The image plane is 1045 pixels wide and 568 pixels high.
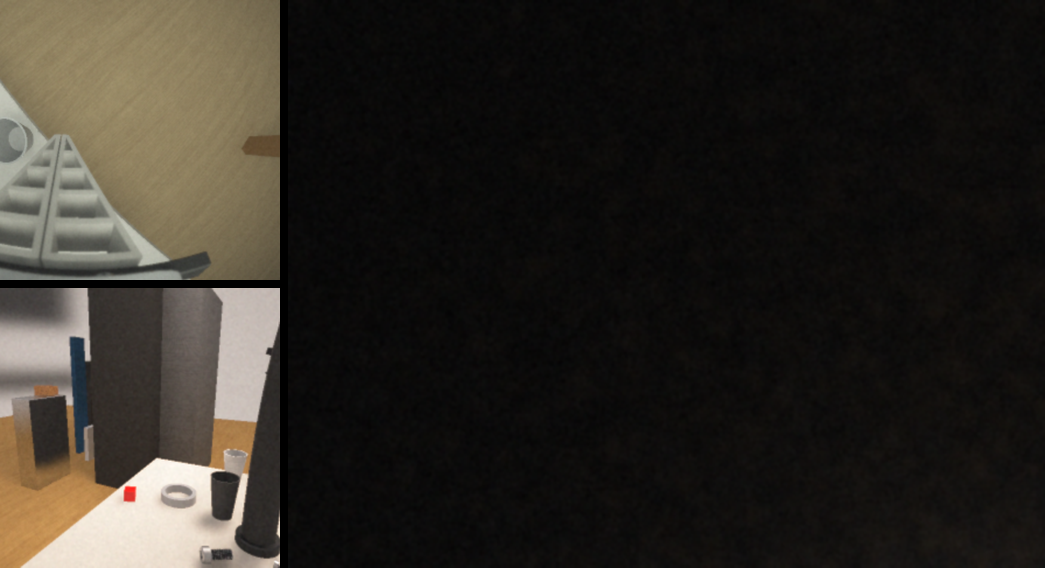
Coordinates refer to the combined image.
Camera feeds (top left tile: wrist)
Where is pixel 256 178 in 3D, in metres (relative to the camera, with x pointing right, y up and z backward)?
(0.765, -0.295, -1.272)

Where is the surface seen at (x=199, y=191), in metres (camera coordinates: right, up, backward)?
(0.340, -0.300, -1.170)

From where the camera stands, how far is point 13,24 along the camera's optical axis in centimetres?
88.0

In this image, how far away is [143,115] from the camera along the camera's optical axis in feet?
3.51

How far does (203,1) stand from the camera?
3.756 feet

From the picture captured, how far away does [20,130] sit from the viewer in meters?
0.35

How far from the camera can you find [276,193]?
1334 millimetres

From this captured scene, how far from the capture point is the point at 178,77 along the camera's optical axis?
1.11 metres

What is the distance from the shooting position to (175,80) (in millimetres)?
1105

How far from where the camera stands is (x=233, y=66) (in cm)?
119.7
